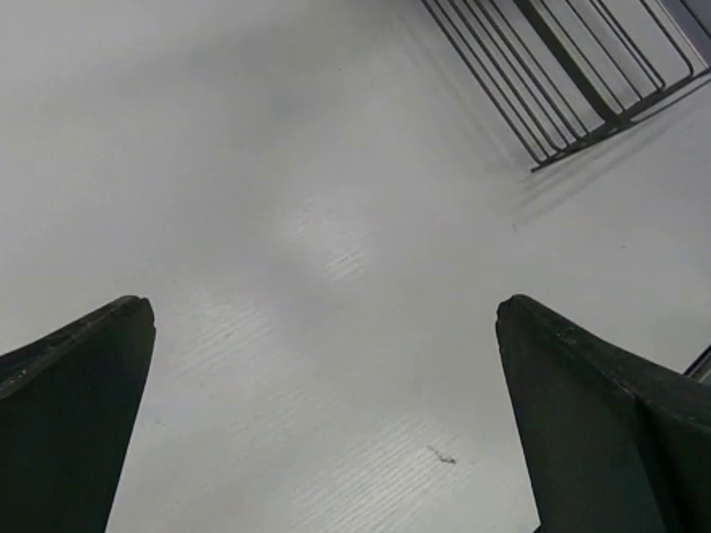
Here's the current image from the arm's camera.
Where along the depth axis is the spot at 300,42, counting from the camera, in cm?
46.8 cm.
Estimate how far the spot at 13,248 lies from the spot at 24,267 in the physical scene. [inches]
0.5 in.
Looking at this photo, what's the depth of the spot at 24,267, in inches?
13.6 in.
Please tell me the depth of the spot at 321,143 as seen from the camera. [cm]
44.7 cm.
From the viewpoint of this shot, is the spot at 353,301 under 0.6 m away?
Yes.
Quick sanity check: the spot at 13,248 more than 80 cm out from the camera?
No.
